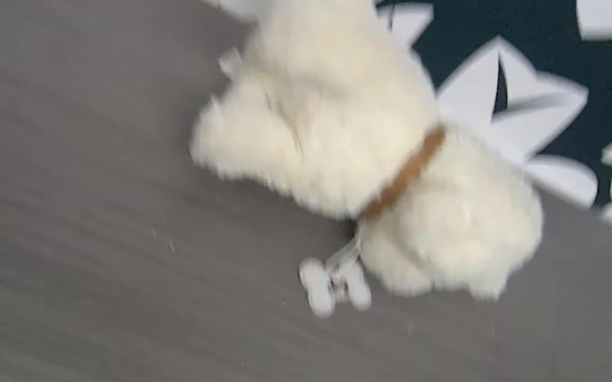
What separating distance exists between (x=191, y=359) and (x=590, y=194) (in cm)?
49.8

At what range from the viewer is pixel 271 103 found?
34.0cm

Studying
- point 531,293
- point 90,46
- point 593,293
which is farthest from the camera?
point 593,293

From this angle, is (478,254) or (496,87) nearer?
(478,254)

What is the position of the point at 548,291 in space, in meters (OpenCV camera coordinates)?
(0.203, 0.085, 0.489)

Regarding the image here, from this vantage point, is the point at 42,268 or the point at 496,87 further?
the point at 496,87

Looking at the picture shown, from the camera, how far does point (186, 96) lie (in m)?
0.399

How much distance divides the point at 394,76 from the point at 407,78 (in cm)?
1.0

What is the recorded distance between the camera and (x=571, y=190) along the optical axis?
0.621 m

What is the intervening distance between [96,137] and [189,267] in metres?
0.105

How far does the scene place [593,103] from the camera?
0.558 m

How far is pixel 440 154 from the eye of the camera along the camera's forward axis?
13.23 inches

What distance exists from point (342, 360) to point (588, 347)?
0.814ft

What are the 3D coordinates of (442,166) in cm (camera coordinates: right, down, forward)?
(7.6, -1.0, 33.2)

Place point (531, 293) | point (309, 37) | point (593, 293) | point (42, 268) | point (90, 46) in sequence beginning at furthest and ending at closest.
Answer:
point (593, 293)
point (531, 293)
point (90, 46)
point (309, 37)
point (42, 268)

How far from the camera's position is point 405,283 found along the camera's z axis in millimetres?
370

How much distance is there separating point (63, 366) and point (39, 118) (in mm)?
156

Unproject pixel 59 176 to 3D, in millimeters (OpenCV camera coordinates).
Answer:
(-153, -9, 306)

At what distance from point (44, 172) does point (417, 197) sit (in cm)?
22.4

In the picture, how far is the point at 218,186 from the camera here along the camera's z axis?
36.6 cm

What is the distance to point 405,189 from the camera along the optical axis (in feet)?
1.072

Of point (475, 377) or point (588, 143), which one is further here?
point (588, 143)

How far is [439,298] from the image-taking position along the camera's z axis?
0.416m
